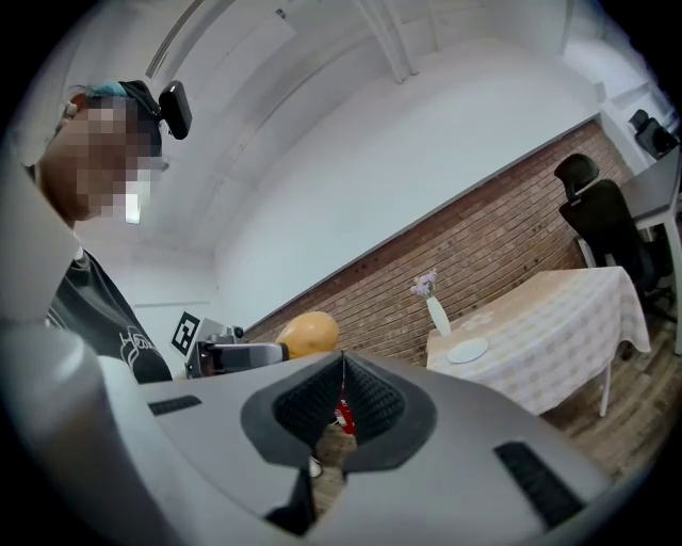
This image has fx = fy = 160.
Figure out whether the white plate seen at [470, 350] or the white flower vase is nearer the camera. The white plate.
